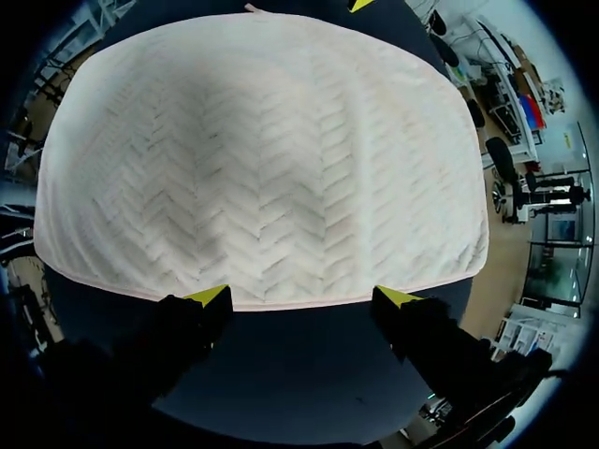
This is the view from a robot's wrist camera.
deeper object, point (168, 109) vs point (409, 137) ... point (409, 137)
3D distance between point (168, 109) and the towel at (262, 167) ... 12.2 cm
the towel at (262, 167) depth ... 15.8 cm
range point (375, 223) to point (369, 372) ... 18.7 cm
